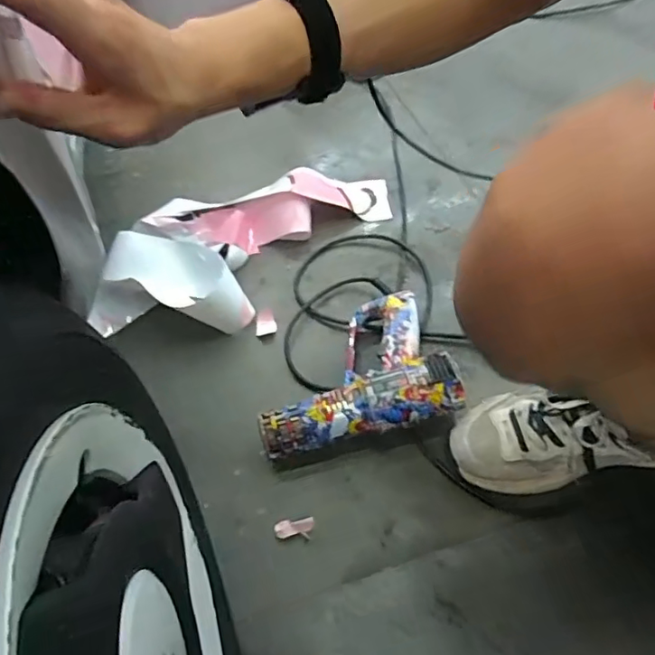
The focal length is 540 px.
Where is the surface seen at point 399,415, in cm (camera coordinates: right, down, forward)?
(7.7, 9.4, 58.4)

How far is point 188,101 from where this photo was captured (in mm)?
311

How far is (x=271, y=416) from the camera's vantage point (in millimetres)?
605

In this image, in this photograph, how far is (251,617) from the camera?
20.41 inches

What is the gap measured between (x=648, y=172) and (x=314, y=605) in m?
0.473

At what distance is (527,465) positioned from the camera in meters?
0.554

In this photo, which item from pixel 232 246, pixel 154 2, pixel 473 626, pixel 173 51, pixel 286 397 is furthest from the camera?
pixel 154 2

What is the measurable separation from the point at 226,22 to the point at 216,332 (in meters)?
0.452

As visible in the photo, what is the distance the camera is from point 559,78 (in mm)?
909

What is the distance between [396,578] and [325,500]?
10.5 cm

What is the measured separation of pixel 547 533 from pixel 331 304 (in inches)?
14.99

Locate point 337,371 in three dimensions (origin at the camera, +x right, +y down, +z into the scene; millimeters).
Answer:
(14, 64, 784)

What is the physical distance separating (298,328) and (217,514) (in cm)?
27.9

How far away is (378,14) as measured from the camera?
0.352 meters

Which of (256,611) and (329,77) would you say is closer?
(329,77)

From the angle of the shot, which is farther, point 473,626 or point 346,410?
point 346,410

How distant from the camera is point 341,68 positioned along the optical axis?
0.363m

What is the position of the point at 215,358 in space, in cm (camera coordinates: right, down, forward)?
(-14.8, 4.1, 71.3)

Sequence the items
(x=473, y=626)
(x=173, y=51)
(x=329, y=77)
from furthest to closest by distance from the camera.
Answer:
(x=473, y=626)
(x=329, y=77)
(x=173, y=51)

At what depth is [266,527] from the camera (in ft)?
1.892

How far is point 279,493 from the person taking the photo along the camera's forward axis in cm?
59.9

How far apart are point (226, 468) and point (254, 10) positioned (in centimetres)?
45.8

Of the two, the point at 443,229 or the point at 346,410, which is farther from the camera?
the point at 443,229
